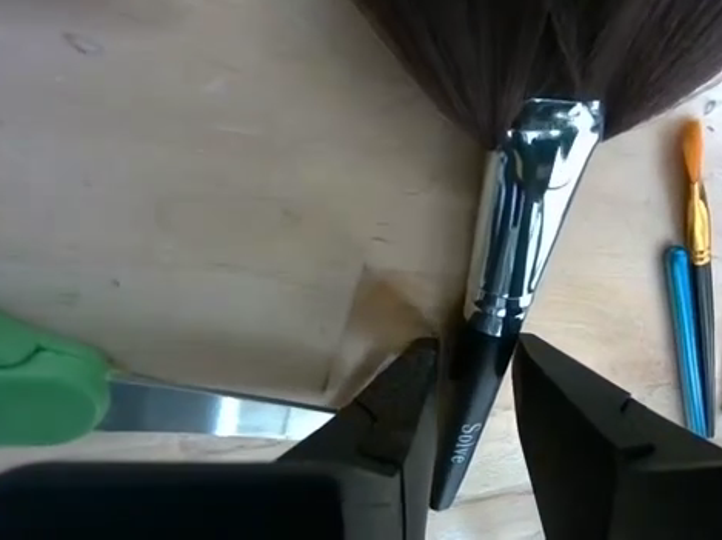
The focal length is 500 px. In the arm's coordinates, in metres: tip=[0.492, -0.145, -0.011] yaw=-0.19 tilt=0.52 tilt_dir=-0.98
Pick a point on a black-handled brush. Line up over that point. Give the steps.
Black-handled brush: at (505, 294)
Where the gripper would land: (475, 354)
Offset right in the image ≈ 0.002 m
Offset up in the image ≈ 0.022 m
Image right, in the arm's axes = (cos(yaw), sin(yaw)) = (cos(-0.19), sin(-0.19)) = (0.982, -0.189)
Image up, in the arm's axes = (-sin(yaw), cos(yaw)) = (0.189, 0.982)
Move = offset right × image right + offset up × image up = 0.002 × (0.982, -0.189) + 0.022 × (0.189, 0.982) = (0.006, 0.021) m
New position = tip + move = (0.492, -0.145) + (0.006, 0.021) = (0.498, -0.124) m
Distance to move = √(0.006² + 0.021²) = 0.022 m
Lined up before moving (within 0.02 m)? 0.022 ≥ 0.02, so no
